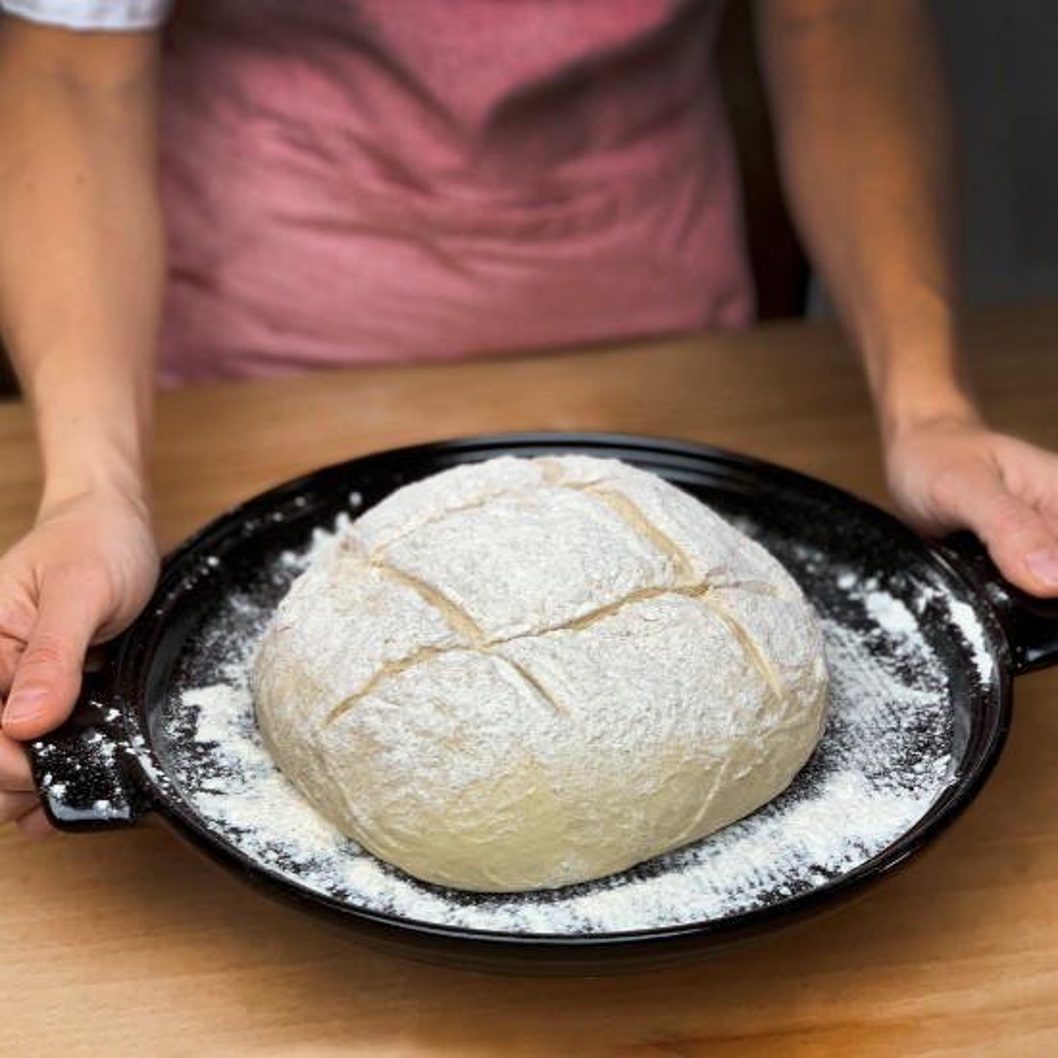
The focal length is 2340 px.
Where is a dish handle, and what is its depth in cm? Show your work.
Pixel: (89, 764)
Opposite edges: (87, 672), (89, 830)
Size in pixels = √((89 - 87)² + (830 - 672)²) = 158 px
Actual size ≈ 5.3 cm
Distance from the camera = focal length · actual size / size in pixels = 2340 · 5.3 / 158 = 78.5 cm
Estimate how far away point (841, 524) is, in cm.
96.2
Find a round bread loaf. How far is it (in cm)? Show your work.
Pixel: (541, 676)
Opposite edges: (256, 691), (822, 656)
Size in pixels = √((822 - 256)² + (691 - 656)²) = 567 px
Actual size ≈ 19.9 cm
Distance from the camera = focal length · actual size / size in pixels = 2340 · 19.9 / 567 = 82.1 cm
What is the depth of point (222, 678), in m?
0.90
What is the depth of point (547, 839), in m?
0.80
